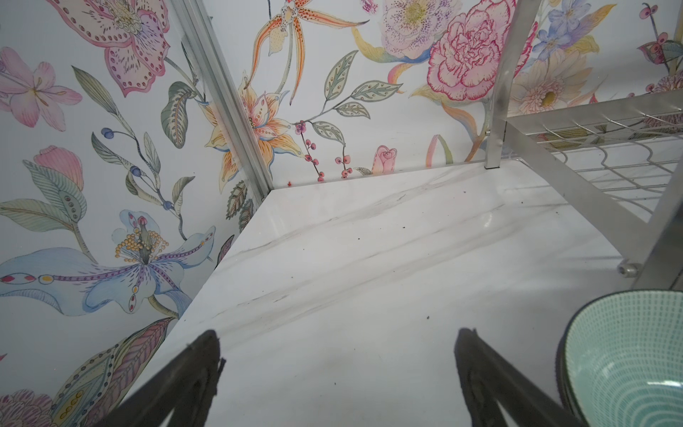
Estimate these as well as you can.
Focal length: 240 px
Point column 134, row 72 has a depth from the camera of 32 cm.
The scene depth at point column 533, row 73 is 39 cm.
The actual distance between point column 134, row 72 and point column 503, row 32 is close to 54 cm.
Of point column 292, row 19 and point column 252, row 128, the camera is farther from point column 252, row 128.
Comparing how far point column 503, row 32 and point column 503, row 379 are from the camera, the nearer is point column 503, row 379.
The distance between the lens and point column 216, row 240 is 43 cm.
The distance from point column 533, row 73 to point column 503, row 379 is 49 cm.
Between point column 292, row 19 and point column 252, row 128, the distance is 20 cm.
